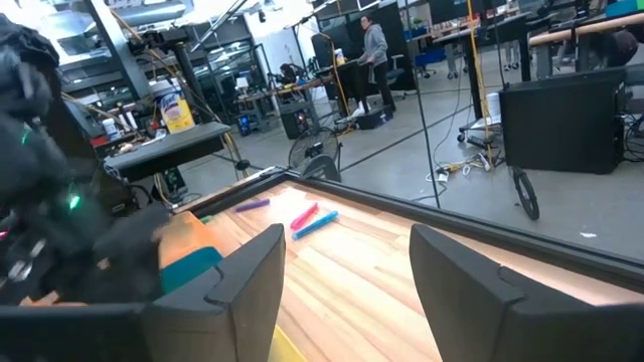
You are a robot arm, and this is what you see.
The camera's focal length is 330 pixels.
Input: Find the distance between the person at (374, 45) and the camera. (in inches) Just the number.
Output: 160.6
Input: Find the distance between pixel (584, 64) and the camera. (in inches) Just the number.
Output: 86.4
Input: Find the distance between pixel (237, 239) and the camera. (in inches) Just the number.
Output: 23.2
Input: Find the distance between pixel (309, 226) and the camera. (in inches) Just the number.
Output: 21.3
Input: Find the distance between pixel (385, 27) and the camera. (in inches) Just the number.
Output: 164.1
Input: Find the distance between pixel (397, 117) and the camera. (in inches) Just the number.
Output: 180.8
